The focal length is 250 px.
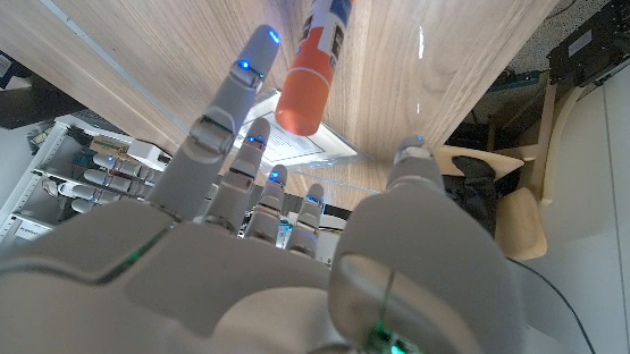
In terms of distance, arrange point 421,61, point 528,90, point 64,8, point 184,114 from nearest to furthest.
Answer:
point 421,61 < point 64,8 < point 184,114 < point 528,90

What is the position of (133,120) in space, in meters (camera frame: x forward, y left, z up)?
(0.562, 0.416, 0.119)

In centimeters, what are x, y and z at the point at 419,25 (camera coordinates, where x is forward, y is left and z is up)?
(18.2, -7.5, 10.1)

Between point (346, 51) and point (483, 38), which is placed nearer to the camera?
point (483, 38)

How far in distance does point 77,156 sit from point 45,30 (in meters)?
1.96

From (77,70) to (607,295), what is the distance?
4.613 ft

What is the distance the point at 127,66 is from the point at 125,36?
72 mm

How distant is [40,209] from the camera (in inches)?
63.17

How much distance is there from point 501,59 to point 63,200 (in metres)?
2.40

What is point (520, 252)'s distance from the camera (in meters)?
1.02

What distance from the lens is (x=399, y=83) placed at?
237 mm

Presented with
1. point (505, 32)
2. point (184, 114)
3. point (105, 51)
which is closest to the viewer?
point (505, 32)

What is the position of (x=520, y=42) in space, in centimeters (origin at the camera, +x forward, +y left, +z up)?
(17.4, -14.0, 8.5)

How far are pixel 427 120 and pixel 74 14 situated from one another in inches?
16.12

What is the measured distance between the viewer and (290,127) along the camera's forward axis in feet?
0.47

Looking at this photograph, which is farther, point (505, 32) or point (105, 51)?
point (105, 51)

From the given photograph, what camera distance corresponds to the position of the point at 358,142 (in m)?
0.36

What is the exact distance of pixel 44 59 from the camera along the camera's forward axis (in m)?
0.40

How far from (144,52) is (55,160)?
2.04m

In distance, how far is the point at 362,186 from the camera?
519 mm

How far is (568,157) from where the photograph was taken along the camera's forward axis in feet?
3.15

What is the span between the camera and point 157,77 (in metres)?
0.35

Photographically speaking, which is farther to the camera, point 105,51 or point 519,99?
point 519,99
